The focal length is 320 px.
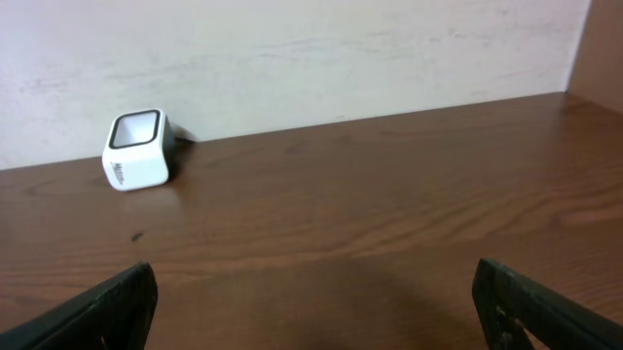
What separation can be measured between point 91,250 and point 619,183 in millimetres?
628

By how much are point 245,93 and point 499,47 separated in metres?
0.463

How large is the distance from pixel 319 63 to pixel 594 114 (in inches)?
18.42

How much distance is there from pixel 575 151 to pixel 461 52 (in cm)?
24.5

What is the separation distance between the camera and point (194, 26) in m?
0.510

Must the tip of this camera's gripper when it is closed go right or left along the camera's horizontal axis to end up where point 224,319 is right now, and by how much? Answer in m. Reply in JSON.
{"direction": "left", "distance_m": 0.073}

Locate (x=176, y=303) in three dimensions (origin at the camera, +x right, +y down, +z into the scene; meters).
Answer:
(-0.123, 0.122, 0.293)

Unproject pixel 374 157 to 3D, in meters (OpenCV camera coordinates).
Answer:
(0.100, -0.025, 0.483)

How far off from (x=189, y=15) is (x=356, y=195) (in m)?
0.390

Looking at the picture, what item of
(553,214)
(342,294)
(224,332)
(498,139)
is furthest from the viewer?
(498,139)

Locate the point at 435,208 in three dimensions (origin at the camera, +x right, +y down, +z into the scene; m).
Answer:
(0.147, 0.040, 0.365)

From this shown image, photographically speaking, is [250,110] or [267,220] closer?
[267,220]

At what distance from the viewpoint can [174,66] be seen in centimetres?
53.8

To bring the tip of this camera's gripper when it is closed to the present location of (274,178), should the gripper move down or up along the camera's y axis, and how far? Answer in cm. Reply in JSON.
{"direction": "up", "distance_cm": 2.8}

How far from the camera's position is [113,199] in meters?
0.466

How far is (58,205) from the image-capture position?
18.52 inches

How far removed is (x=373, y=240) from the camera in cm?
33.4

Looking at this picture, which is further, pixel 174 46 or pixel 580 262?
pixel 174 46

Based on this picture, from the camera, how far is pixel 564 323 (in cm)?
6.2

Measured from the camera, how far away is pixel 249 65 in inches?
21.51

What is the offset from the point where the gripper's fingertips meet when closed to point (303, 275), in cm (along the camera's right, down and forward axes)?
(-0.5, 6.4, 21.0)

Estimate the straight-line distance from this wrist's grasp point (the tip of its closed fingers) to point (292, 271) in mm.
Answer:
226

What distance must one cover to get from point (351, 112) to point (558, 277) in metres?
0.414

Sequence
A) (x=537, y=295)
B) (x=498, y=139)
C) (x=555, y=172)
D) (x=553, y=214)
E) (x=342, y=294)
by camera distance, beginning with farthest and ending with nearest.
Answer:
(x=498, y=139) > (x=555, y=172) > (x=553, y=214) > (x=342, y=294) > (x=537, y=295)

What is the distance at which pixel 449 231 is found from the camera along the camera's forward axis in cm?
33.2

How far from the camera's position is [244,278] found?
0.310 meters

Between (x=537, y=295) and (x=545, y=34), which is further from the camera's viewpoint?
(x=545, y=34)
